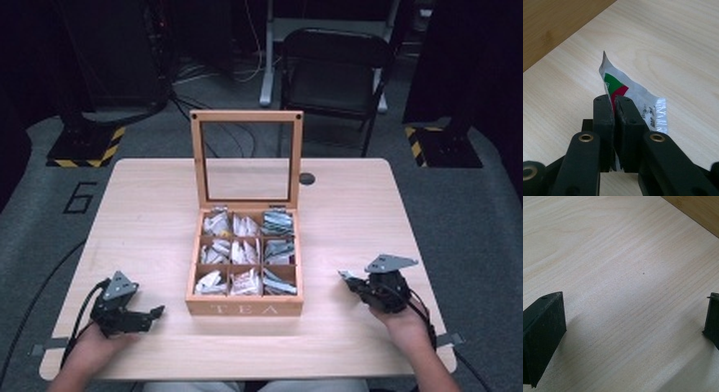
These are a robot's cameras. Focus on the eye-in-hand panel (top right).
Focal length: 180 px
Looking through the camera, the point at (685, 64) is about nineteen centimetres away.
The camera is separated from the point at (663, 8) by twenty-three centimetres.
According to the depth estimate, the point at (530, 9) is thirteen centimetres from the camera.
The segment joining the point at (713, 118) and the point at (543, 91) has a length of fifteen centimetres.
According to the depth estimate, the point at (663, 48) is nineteen centimetres from the camera.
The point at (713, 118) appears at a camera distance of sixteen centimetres.
